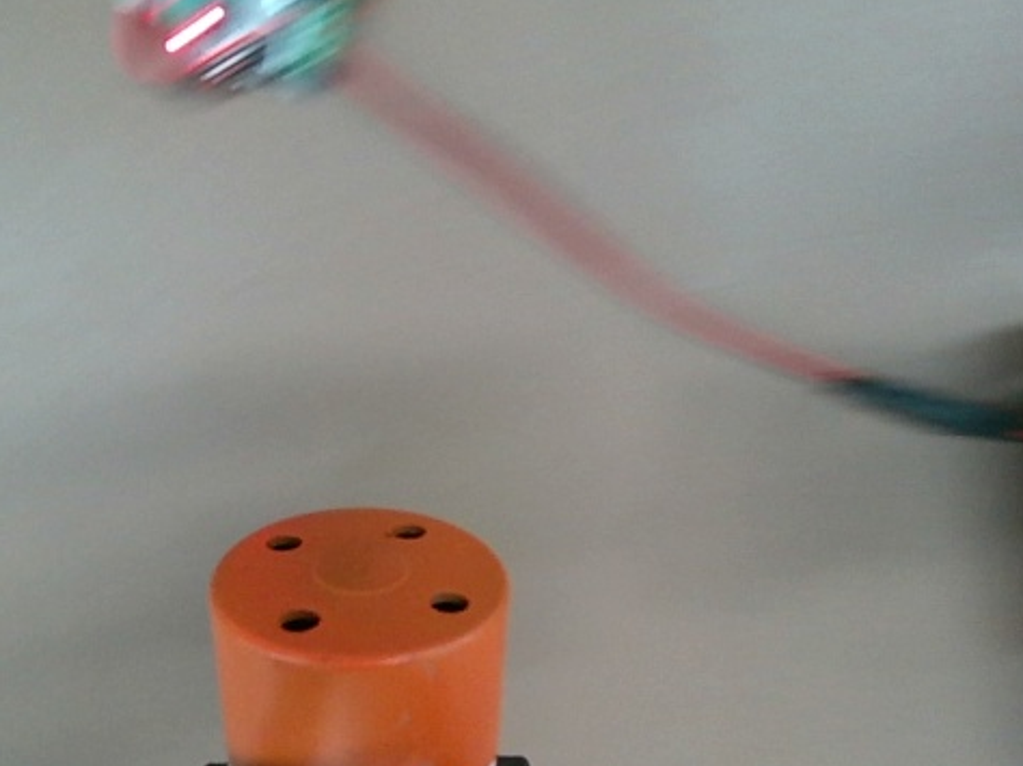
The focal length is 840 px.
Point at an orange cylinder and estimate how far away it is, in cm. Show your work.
Pixel: (357, 618)
Edge pixels: (229, 753), (495, 753)
Apparent size = 495 − 229 = 266 px
Physical size ≈ 3.9 cm
Distance from the camera = focal length × physical size ÷ apparent size = 840 × 3.9 ÷ 266 = 12.3 cm
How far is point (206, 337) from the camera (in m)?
0.298
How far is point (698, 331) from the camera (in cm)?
27.5
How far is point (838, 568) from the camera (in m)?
0.293
